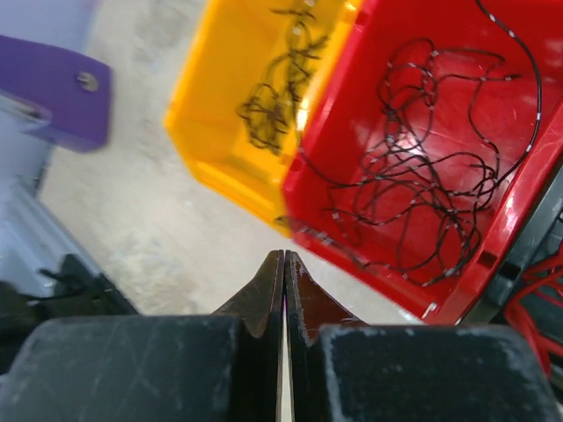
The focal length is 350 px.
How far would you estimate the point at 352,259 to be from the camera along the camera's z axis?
0.736 ft

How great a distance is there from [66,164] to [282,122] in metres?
0.359

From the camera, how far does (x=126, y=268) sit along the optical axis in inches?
16.15

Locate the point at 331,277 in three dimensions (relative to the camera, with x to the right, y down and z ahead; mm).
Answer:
(35, 49, 280)

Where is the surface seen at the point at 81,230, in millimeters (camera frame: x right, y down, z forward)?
(-277, 19, 460)

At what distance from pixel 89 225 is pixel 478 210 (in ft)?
1.468

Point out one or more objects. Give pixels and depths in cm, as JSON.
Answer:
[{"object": "purple block", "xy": [54, 88], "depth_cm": 37.9}]

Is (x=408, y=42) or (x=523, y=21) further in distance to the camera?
(x=408, y=42)

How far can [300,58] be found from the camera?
0.958 ft

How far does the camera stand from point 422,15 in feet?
0.659

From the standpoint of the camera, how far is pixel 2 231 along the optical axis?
1.848 feet

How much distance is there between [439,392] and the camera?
0.029 metres

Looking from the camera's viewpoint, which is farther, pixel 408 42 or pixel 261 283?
pixel 408 42

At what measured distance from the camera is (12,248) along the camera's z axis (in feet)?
1.788

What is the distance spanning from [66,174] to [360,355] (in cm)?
55.7

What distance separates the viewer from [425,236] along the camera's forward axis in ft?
0.788

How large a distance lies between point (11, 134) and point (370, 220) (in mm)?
552

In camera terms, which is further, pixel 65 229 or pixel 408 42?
pixel 65 229
